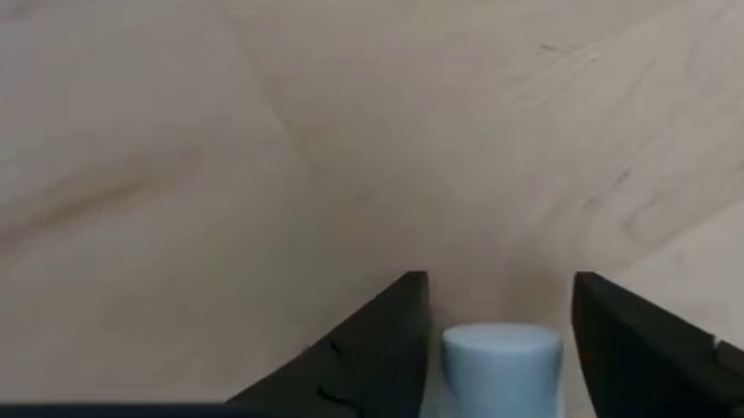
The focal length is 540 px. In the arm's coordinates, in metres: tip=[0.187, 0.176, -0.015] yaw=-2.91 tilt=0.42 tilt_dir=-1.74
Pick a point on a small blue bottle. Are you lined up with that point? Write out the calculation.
Small blue bottle: pixel (492, 397)
Where the gripper would land: (498, 293)
Offset right in the picture ≈ -0.007 m
Offset up in the picture ≈ -0.013 m
Picture right, in the arm's axes = (cos(yaw), sin(yaw)) = (cos(-2.91), sin(-2.91)) = (-0.973, -0.230)
Picture up, in the arm's axes = (-sin(yaw), cos(yaw)) = (0.230, -0.973)
Move = offset right · picture right + offset up · picture up = -0.007 · (-0.973, -0.230) + (-0.013) · (0.230, -0.973) = (0.004, 0.014) m
Goal = tip + move = (0.187, 0.176) + (0.004, 0.014) = (0.191, 0.190) m
Distance to move = √(0.004² + 0.014²) = 0.015 m
Lined up (within 0.02 m)? 0.015 < 0.02, so yes
